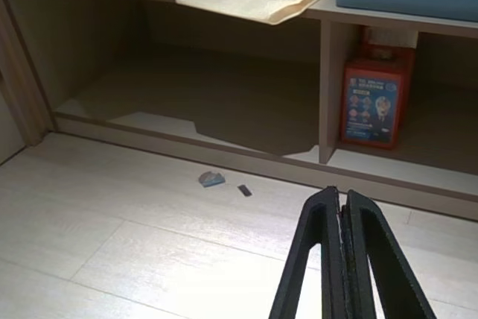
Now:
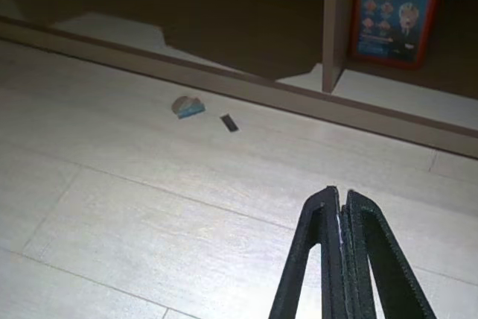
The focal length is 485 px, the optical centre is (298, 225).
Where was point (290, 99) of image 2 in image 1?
[293, 171]
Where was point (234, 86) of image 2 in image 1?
[250, 163]
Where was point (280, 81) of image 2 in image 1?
[285, 156]
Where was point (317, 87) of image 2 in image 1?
[315, 160]
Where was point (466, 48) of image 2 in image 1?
[431, 135]
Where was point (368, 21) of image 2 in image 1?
[353, 112]
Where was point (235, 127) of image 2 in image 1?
[249, 193]
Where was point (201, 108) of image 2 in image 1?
[222, 180]
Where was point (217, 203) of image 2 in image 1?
[234, 245]
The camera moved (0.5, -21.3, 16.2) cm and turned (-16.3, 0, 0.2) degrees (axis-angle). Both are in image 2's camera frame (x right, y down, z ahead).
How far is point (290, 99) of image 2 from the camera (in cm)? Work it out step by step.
Same point in image 1: (293, 171)
Lens distortion: small
With the camera's turn undone = (293, 171) rotated by (16.3, 0, -0.2) degrees = (292, 23)
Disparity in y = 23 − 99 = -76 px
Pixels from centre = 23 − 225 = -202 px
Depth = (focal length × move down − pixels from centre × move ahead) ÷ disparity = (485 × (-21.3) − (-202) × 16.2) ÷ (-76) = (-10330.5 − (-3272.4)) ÷ (-76) = -7058.1 ÷ (-76) = 92.9 cm
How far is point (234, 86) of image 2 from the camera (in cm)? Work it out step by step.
Same point in image 1: (250, 163)
Lens distortion: small
With the camera's turn undone = (250, 163) rotated by (16.3, 0, -0.2) degrees = (246, 13)
Disparity in y = 13 − 86 = -73 px
Pixels from centre = 13 − 225 = -212 px
Depth = (focal length × move down − pixels from centre × move ahead) ÷ disparity = (485 × (-21.3) − (-212) × 16.2) ÷ (-73) = (-10330.5 − (-3434.4)) ÷ (-73) = -6896.1 ÷ (-73) = 94.5 cm
